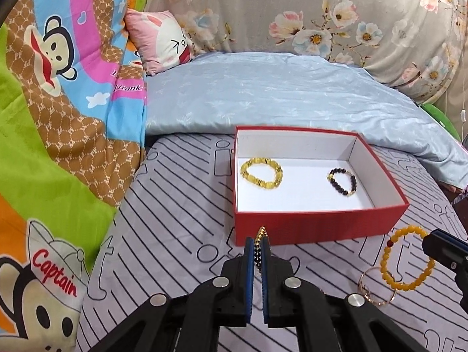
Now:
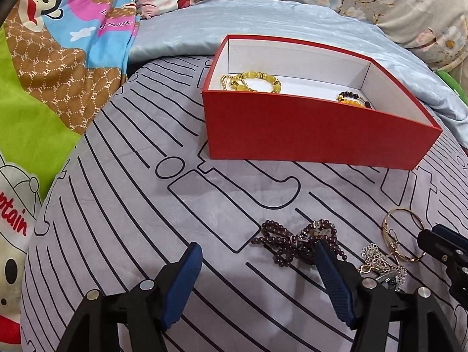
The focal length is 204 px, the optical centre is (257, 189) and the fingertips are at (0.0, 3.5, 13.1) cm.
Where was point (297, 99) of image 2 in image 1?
[297, 214]
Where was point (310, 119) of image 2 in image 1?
[306, 222]
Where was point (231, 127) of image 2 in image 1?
[252, 230]
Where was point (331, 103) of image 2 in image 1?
[320, 213]
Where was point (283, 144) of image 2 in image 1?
[288, 235]
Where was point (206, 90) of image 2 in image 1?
[235, 209]
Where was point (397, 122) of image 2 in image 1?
[371, 212]
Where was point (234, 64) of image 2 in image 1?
[243, 151]
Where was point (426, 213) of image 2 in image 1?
[397, 266]
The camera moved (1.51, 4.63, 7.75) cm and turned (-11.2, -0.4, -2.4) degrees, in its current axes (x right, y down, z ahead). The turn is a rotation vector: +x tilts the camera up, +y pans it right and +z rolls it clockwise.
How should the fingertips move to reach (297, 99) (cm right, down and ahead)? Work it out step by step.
Match in image 1: (297, 214)
Lens distortion: too large to triangulate
Depth ~ 12.3 cm
Right of the camera ~ 2.7 cm
Down from the camera ~ -5.9 cm
Offset = (right, down, depth) - fingertips = (2.7, -5.9, 12.3) - (0.0, 3.5, 13.1) = (2.7, -9.4, -0.8) cm
If I closed now, would that point be between the fingertips? no
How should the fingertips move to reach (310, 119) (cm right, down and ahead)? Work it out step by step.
Match in image 1: (306, 222)
Lens distortion: too large to triangulate
Depth ~ 13.7 cm
Right of the camera ~ 3.9 cm
Down from the camera ~ -5.0 cm
Offset = (right, down, depth) - fingertips = (3.9, -5.0, 13.7) - (0.0, 3.5, 13.1) = (3.9, -8.5, 0.6) cm
If I closed now, would that point be between the fingertips? no
